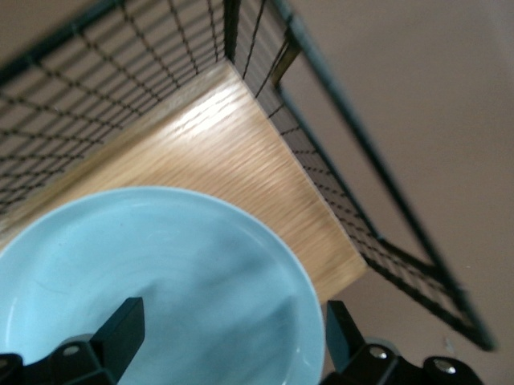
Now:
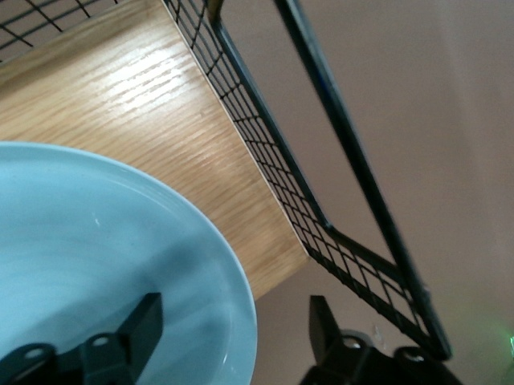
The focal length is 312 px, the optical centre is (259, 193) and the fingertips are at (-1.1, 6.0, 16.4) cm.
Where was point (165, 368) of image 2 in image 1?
[245, 360]
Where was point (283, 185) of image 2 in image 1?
[339, 204]
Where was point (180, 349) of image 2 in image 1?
[257, 342]
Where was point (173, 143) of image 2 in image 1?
[245, 175]
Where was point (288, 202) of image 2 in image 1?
[344, 218]
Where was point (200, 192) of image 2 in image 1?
[269, 213]
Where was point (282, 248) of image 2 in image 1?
[341, 258]
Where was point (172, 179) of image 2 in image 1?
[246, 204]
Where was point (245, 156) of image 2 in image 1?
[304, 181]
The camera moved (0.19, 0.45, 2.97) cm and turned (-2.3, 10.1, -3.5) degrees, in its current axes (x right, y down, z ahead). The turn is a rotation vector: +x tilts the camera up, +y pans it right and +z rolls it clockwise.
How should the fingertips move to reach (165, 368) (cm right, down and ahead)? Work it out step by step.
In image 1: (245, 360)
Lens distortion: small
With the camera's turn undone = (245, 360) rotated by (2.3, -10.1, 3.5) degrees = (180, 346)
Parallax in y = 346 - 368 = -22 px
Pixels from centre = 346 - 193 = 153 px
Depth = (focal length * move down - pixels from centre * move ahead) / parallax = (312 * 0.45 - 153 * 2.97) / (-22) = (140.4 - 454.41) / (-22) = -314.01 / (-22) = 14.3 cm
Right of the camera = (x - centre x) * depth / focal length = (165 - 259) * 14.3 / 312 = -4.3 cm
Down from the camera = (y - centre y) * depth / focal length = (368 - 193) * 14.3 / 312 = 8.0 cm
From the fingertips = (right, down, depth) - fingertips = (-4.3, 8.0, 14.3) - (-1.1, 6.0, 16.4) = (-3.2, 2.0, -2.1) cm
Would the fingertips close on that exact spot? no
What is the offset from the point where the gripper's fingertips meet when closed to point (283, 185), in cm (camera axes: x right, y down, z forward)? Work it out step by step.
In image 1: (339, 204)
Lens distortion: small
With the camera's turn undone = (339, 204) rotated by (2.3, -10.1, 3.5) degrees = (282, 194)
Parallax in y = 194 - 185 = 9 px, too small to triangulate
Depth by eye ~ 27.4 cm
Right of the camera = (x - centre x) * depth / focal length = (283 - 259) * 27.4 / 312 = 2.1 cm
Down from the camera = (y - centre y) * depth / focal length = (185 - 193) * 27.4 / 312 = -0.7 cm
From the fingertips = (right, down, depth) - fingertips = (2.1, -0.7, 27.4) - (-1.1, 6.0, 16.4) = (3.2, -6.7, 11.0) cm
Would the fingertips close on that exact spot? no
